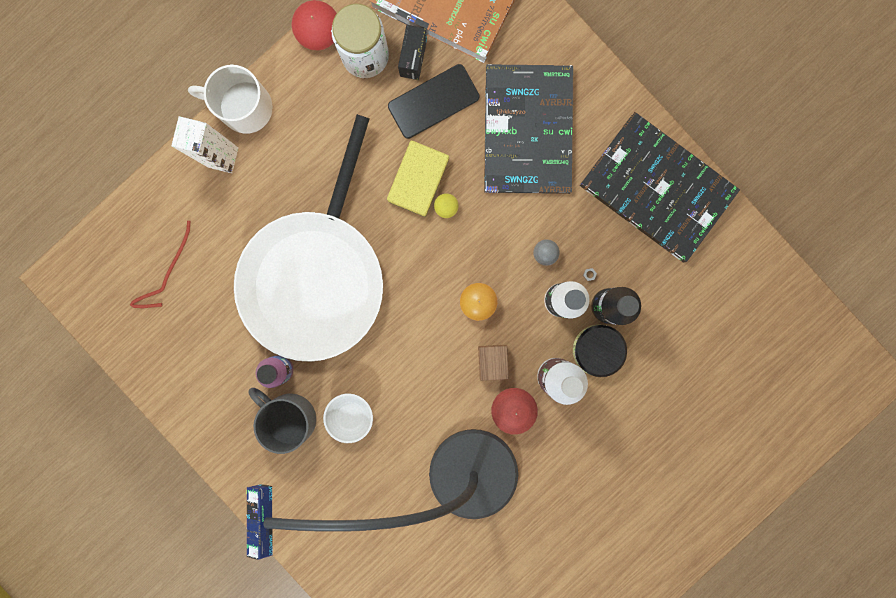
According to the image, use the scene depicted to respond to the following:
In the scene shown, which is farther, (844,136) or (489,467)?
(844,136)

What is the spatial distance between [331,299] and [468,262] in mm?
235

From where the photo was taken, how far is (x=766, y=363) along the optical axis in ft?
4.966

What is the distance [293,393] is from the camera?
59.51 inches

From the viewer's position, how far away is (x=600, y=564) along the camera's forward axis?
1.511 meters

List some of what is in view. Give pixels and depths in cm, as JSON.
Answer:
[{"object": "book", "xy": [528, 129], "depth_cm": 149.6}]

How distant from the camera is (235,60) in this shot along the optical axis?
2.161 m

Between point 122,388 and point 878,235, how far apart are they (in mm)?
1716

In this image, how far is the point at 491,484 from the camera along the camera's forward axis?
4.899ft

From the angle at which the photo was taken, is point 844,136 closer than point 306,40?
No

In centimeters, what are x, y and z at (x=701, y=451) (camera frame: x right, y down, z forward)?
(42.1, 25.2, 151.2)

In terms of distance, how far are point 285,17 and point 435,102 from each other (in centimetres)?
82.5

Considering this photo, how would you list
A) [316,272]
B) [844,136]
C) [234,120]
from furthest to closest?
1. [844,136]
2. [316,272]
3. [234,120]

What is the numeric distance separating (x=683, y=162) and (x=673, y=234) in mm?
119

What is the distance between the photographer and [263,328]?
1491mm

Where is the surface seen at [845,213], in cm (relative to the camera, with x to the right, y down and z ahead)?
(94.1, -20.2, 216.2)

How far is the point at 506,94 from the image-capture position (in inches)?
58.91

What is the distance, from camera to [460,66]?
1.507m
